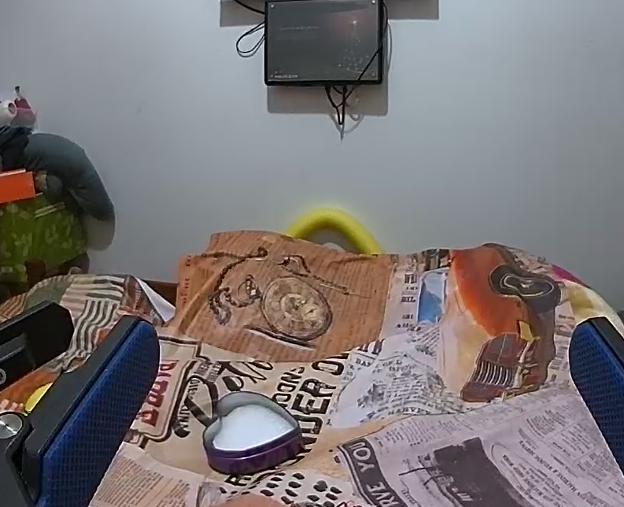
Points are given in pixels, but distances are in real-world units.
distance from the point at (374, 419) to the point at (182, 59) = 60.4 inches.
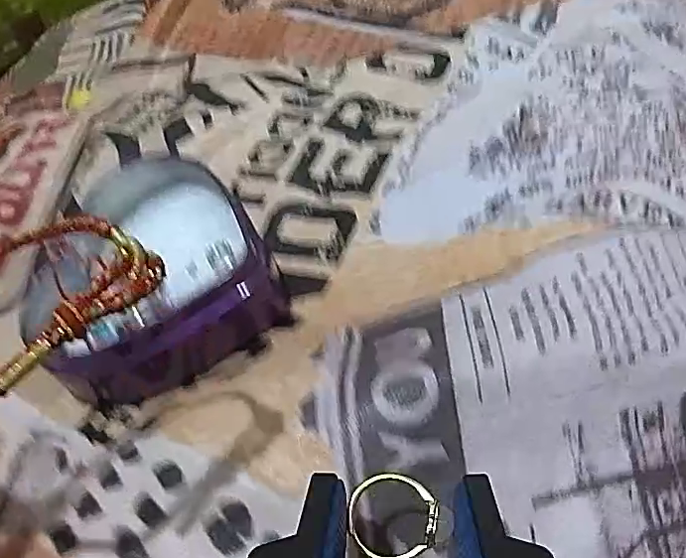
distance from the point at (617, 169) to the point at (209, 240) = 5.9 inches.
